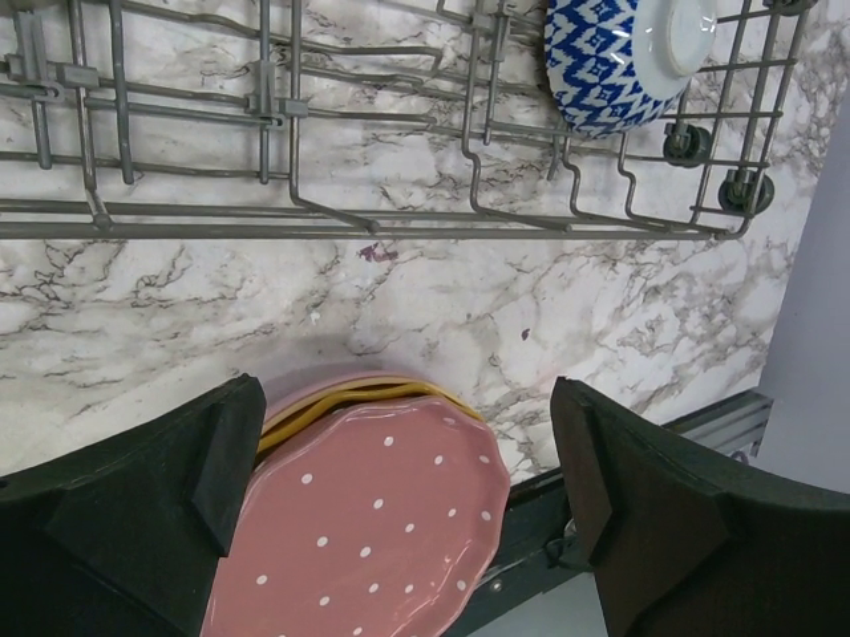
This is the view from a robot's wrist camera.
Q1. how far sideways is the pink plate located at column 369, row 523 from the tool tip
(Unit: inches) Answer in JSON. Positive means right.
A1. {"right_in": -1.1}

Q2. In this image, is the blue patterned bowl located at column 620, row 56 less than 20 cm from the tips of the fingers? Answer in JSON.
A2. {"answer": false}

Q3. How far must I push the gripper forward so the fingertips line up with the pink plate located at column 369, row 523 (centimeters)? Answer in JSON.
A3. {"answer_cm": 2.2}

